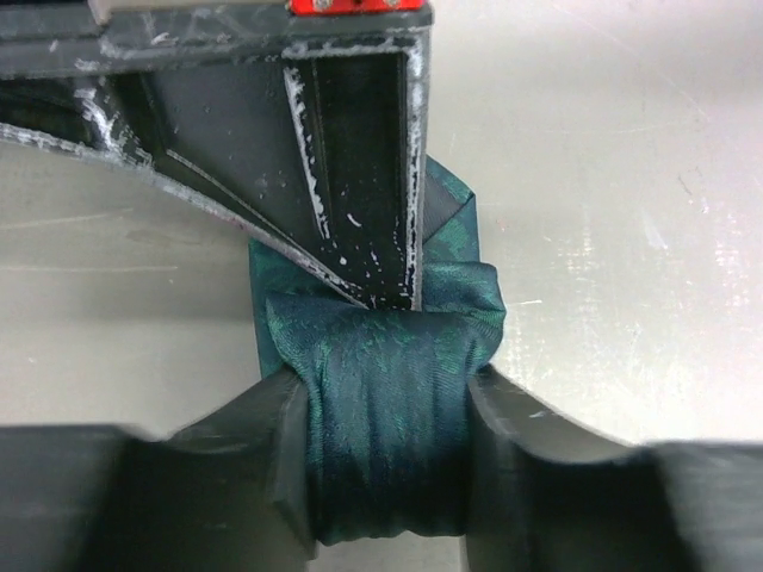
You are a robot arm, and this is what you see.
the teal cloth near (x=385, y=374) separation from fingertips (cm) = 5
